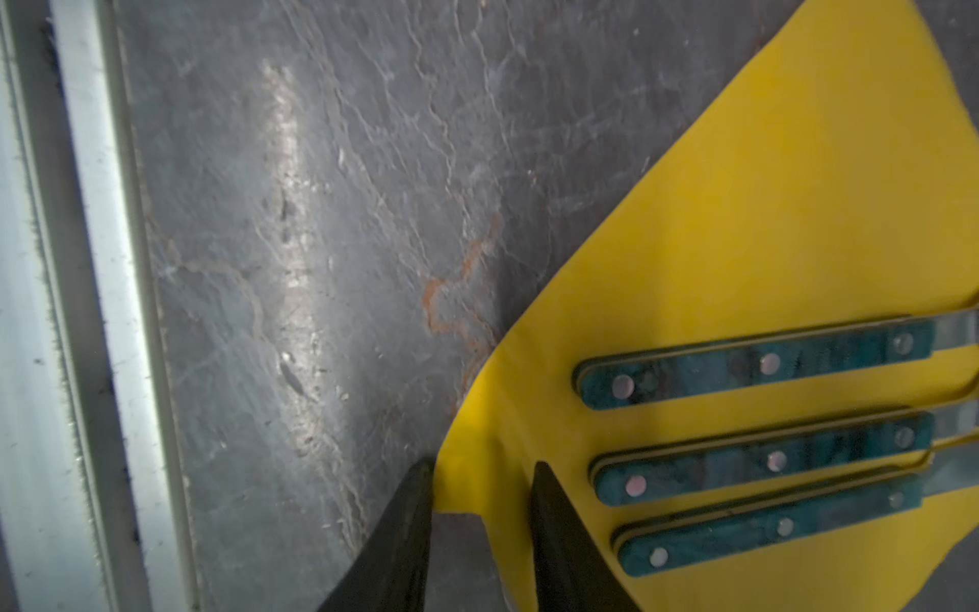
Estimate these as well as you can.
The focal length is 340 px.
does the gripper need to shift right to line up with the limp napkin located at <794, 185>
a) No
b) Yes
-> b
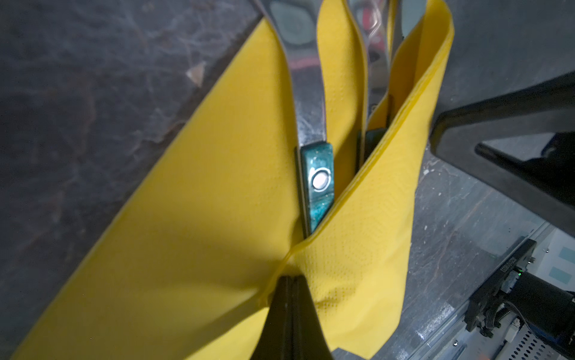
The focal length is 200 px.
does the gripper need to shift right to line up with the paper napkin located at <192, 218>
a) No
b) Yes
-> a
